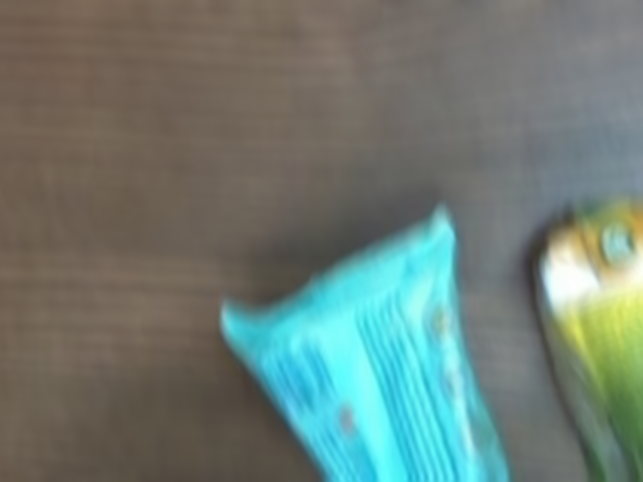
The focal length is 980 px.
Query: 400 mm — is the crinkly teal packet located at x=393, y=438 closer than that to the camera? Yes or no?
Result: yes
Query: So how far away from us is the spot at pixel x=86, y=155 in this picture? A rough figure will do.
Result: ~369 mm
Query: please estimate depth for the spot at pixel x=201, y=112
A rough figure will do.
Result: ~363 mm
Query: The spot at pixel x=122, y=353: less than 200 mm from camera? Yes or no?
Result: no
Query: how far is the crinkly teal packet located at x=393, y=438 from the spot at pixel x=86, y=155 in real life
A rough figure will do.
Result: ~152 mm
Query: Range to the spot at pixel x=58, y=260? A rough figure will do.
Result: ~368 mm
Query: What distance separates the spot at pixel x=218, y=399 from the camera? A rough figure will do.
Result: ~354 mm
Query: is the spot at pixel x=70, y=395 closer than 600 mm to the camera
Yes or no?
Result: yes
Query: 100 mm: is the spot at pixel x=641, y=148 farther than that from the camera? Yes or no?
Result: yes
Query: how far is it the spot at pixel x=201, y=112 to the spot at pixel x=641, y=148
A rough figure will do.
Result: ~156 mm
